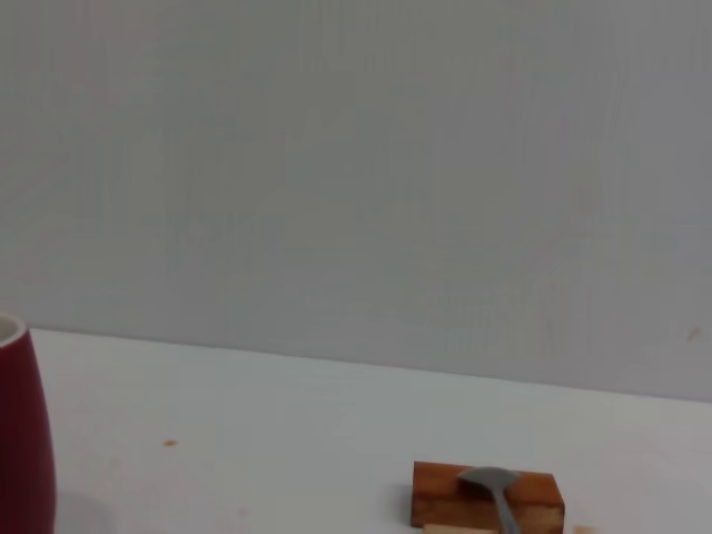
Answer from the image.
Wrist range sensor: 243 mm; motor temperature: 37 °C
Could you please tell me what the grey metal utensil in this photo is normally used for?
Scooping, stirring or eating food
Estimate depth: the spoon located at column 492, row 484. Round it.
0.27 m
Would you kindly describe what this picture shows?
A white surface in front of a plain pale wall holds a dark red, cup-like object at the left edge and a brown wooden block with a grey spoon-like utensil resting on it near the bottom.
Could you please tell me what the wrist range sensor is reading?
The wrist range sensor is reading 243 mm.
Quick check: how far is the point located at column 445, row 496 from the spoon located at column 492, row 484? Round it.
0.02 m
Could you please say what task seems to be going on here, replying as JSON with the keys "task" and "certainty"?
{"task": "possibly handling a spoon-like utensil resting on a wooden block", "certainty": "low"}
